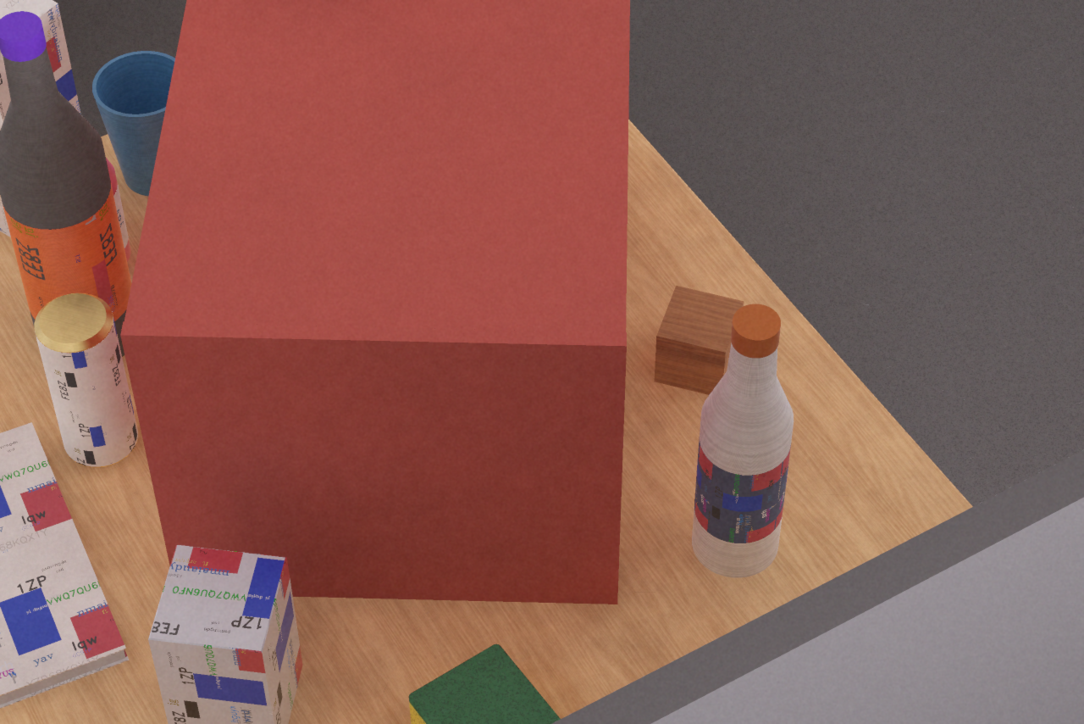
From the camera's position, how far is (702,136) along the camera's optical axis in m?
3.078

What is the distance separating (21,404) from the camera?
5.646ft

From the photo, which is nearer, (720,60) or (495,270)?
(495,270)

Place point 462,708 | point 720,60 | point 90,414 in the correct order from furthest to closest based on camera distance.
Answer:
point 720,60 > point 90,414 > point 462,708

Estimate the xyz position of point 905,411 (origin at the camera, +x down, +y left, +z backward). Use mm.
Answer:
(58, -427, -2779)

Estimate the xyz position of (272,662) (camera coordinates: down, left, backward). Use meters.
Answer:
(0.186, 0.168, -1.470)

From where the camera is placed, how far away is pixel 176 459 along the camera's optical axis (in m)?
1.498

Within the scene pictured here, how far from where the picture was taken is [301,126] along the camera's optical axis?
4.996 feet

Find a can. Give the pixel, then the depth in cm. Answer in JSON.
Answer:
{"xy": [86, 379], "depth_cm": 160.6}

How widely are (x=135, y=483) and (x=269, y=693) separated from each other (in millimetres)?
263

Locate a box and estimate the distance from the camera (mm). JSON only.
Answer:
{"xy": [226, 638], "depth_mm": 1441}

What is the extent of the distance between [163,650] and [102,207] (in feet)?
1.152

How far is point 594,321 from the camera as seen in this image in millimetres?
1414

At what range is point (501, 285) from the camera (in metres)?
1.433

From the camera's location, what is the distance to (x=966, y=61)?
3169 mm

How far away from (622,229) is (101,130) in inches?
69.23

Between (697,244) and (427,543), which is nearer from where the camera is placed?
(427,543)

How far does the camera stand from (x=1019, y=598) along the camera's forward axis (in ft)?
3.395

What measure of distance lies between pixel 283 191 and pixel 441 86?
0.135 meters
